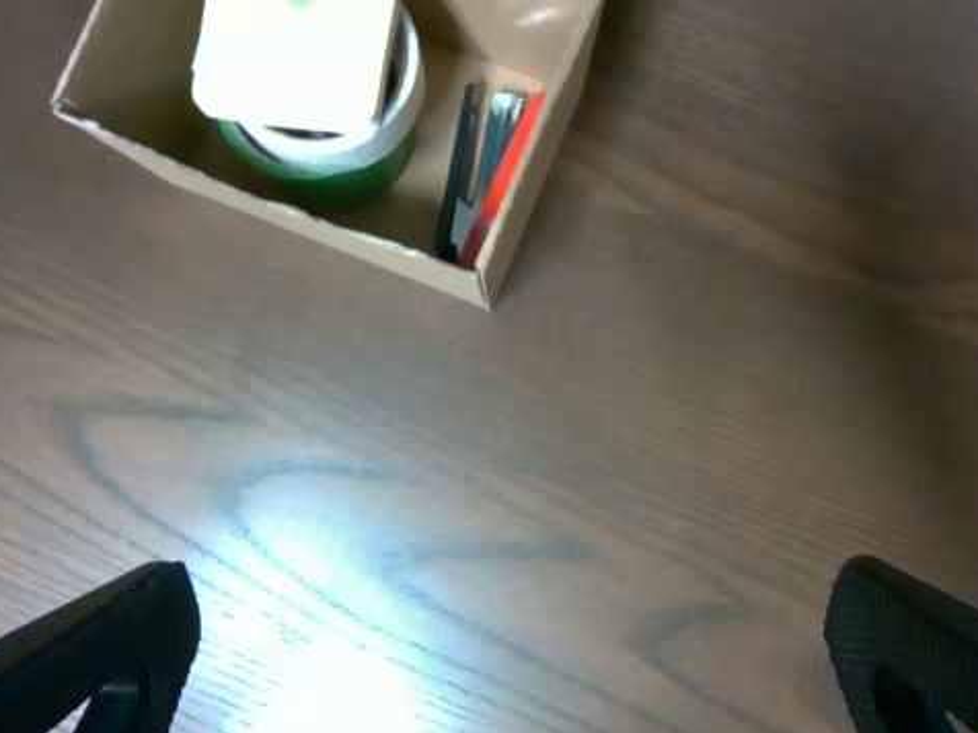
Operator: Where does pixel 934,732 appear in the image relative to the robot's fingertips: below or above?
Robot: In the image, pixel 934,732 is below the robot's fingertips.
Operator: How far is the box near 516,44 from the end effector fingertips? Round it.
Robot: 32 centimetres, roughly.
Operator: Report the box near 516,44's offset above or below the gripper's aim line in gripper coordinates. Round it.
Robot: It's 8 centimetres up in the gripper's frame.
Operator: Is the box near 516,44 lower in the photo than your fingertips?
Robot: No.
